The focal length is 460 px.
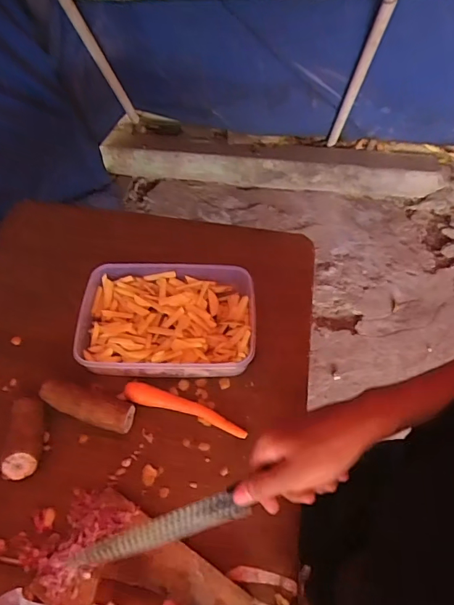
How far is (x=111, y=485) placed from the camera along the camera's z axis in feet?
1.972

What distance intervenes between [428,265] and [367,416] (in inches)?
68.46

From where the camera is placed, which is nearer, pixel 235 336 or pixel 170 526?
pixel 170 526

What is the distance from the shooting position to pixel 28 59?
1.399 metres

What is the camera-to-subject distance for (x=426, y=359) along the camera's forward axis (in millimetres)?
1509

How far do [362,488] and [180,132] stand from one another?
6.869 feet

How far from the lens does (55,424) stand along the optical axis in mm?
651

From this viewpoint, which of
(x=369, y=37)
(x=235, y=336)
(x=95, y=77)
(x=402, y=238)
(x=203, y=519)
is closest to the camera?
(x=203, y=519)

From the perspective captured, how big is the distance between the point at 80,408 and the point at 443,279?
5.303 ft

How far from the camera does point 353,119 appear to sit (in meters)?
1.958

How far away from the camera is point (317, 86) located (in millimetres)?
1751

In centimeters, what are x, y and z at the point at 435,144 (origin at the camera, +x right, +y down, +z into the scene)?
(93.8, -71.3, 206.1)

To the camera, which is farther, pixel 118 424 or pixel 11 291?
pixel 11 291

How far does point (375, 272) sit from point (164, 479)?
148.9cm

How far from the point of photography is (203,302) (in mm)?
765

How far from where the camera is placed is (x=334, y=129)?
2.058 m

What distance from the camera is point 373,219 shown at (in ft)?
6.877

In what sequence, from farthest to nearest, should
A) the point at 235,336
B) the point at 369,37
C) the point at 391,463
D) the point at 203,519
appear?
the point at 369,37
the point at 235,336
the point at 203,519
the point at 391,463

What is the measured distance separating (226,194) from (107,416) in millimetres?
1726

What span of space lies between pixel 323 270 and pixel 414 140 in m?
0.736

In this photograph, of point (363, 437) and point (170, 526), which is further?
point (170, 526)

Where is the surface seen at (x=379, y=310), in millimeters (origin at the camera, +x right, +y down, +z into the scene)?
(582, 29, 1744)

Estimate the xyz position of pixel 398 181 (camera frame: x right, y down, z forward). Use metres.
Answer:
(0.791, -0.560, 2.112)
